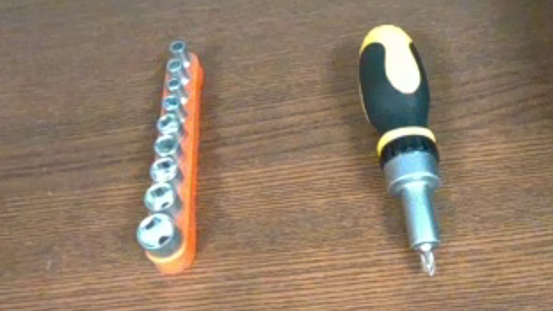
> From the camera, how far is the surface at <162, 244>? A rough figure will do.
~9 in.
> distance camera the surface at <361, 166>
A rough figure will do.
~10 in.
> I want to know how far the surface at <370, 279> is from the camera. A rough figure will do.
~9 in.
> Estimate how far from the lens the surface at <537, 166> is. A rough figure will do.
~9 in.
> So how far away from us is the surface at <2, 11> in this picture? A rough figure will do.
~15 in.
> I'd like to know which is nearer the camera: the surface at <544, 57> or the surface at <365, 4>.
The surface at <544, 57>.
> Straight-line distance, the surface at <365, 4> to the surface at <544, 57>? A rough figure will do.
~4 in.
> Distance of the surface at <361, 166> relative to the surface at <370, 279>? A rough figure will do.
~2 in.
